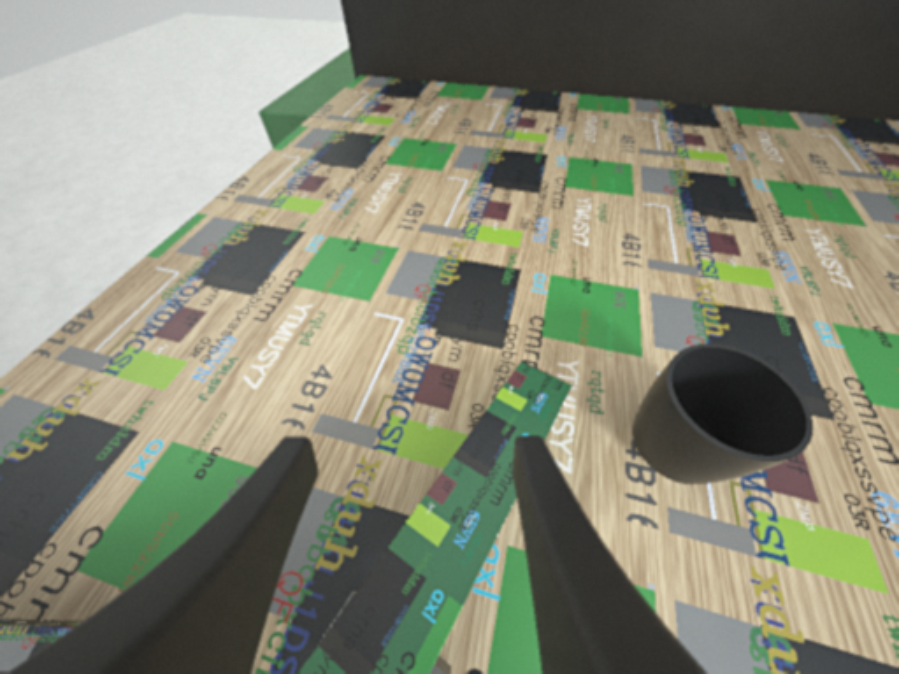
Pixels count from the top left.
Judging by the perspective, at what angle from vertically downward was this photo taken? 37 degrees.
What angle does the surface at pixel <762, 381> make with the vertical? 1 degree.
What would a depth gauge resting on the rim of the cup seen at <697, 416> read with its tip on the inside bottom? 6.9 cm.
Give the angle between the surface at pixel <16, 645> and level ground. 0 degrees.
